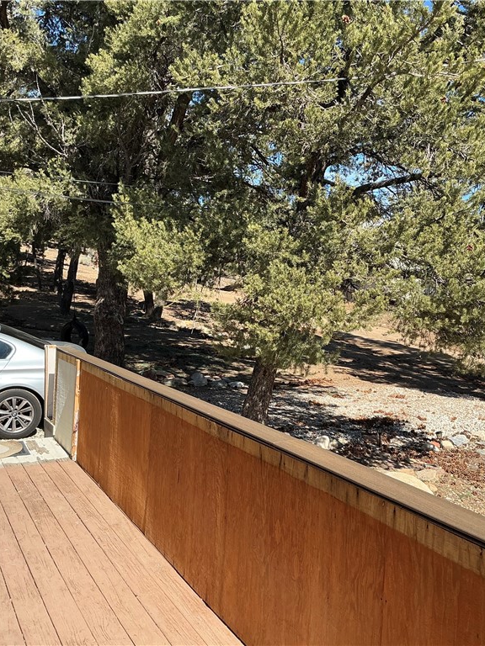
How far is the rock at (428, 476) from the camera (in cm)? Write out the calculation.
Edge pixels: (415, 473), (444, 473)
Real size: about 31.3 cm
Apparent size = 444 - 415 = 29 px
Focal length: about 700 px
Distance from the camera = focal length * real size / apparent size = 700 * 31.3 / 29 = 755.5 cm
